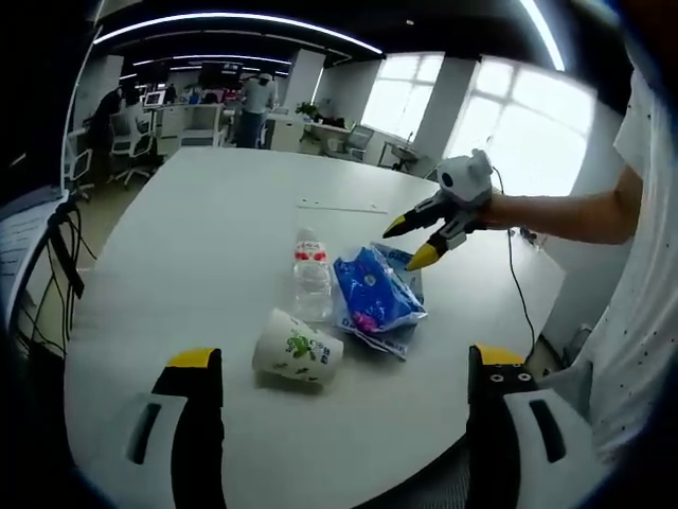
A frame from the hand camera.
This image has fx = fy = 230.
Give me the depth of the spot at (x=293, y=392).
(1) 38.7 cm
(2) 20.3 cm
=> 2
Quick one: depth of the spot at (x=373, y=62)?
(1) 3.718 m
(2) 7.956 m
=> 1
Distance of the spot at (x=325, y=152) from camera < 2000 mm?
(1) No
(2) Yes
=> 1
